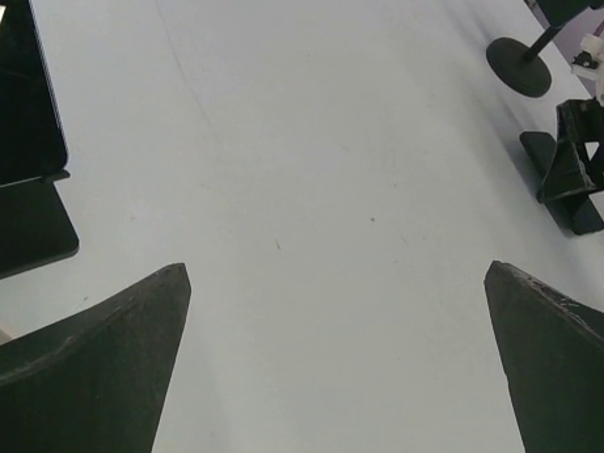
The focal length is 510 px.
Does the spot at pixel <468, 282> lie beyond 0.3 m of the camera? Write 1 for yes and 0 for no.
1

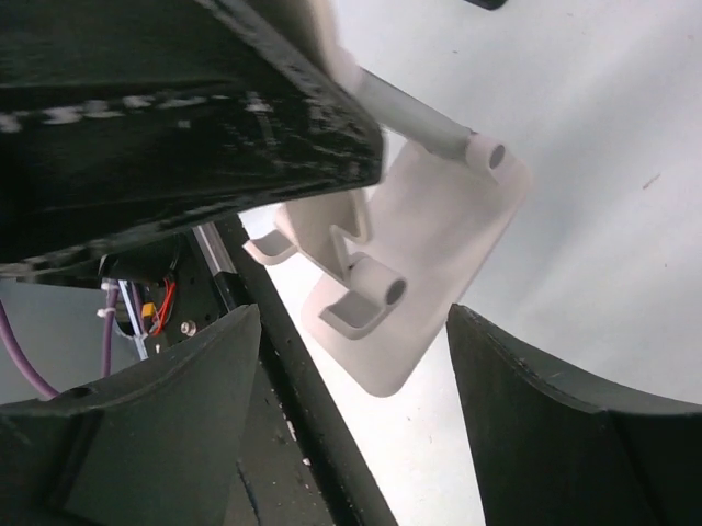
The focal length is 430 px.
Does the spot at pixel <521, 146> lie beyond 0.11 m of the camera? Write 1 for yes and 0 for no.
1

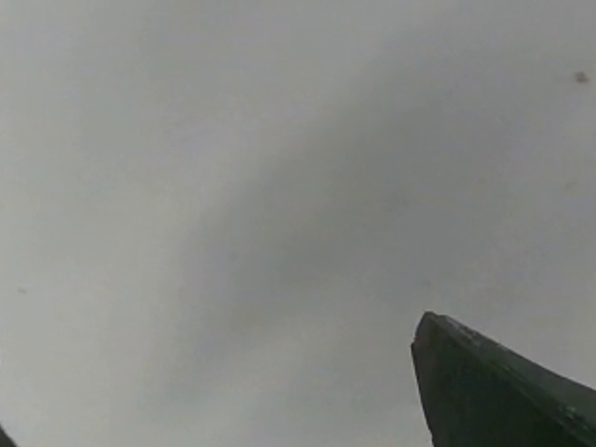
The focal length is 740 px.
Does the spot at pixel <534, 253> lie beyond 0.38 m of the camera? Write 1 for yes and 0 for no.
0

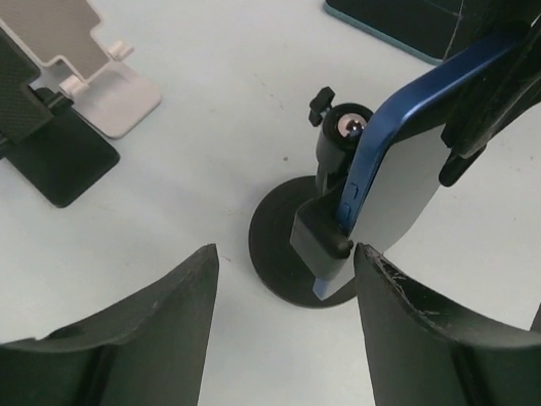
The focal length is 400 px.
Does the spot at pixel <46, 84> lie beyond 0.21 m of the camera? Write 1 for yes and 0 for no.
1

